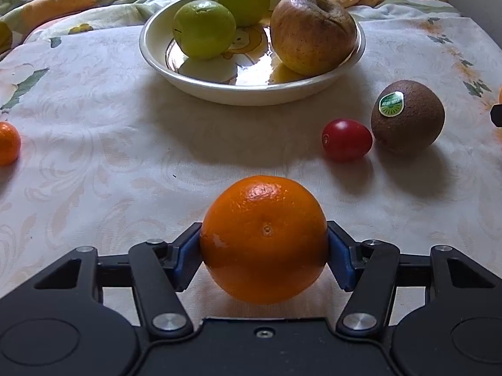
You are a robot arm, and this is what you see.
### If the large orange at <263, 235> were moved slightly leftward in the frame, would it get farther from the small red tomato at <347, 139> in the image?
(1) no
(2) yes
(2) yes

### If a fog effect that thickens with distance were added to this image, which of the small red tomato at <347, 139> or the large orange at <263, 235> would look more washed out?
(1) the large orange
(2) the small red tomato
(2) the small red tomato

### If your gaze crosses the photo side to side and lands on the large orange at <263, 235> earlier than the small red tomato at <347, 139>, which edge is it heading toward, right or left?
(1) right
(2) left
(1) right

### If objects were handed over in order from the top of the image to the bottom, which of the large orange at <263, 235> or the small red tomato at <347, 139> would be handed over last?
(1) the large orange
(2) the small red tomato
(1) the large orange

